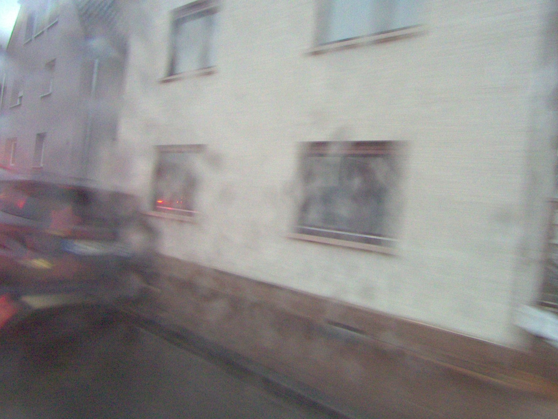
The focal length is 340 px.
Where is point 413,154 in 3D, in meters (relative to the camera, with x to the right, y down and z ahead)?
(1.68, -0.66, 4.22)

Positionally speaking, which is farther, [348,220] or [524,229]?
[348,220]

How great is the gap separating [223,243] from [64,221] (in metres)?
3.05

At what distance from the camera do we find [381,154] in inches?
181

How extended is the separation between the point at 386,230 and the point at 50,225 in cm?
397

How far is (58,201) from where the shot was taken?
3251 millimetres

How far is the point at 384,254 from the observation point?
4.32 meters

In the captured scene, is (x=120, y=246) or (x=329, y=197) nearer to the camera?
(x=120, y=246)

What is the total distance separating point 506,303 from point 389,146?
2.24 metres

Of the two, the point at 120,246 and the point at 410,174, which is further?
the point at 410,174

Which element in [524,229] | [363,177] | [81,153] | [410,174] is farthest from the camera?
[81,153]

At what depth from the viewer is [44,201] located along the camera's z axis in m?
3.14

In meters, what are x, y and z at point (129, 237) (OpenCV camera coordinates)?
(-1.51, 0.28, 3.60)

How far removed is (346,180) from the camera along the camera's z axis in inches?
212

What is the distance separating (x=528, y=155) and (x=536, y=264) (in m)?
1.12

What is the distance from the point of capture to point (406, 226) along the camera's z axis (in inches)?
167

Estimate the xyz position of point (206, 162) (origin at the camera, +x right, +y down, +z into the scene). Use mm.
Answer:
(-1307, -819, 6408)

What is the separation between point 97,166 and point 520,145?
1272 centimetres

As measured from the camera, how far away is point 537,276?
11.2 ft

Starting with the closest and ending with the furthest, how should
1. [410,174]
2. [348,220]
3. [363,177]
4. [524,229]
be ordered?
[524,229] → [410,174] → [363,177] → [348,220]

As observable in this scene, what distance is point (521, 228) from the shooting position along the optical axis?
139 inches

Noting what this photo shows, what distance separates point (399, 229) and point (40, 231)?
374 centimetres

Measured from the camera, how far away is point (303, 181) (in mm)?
5323
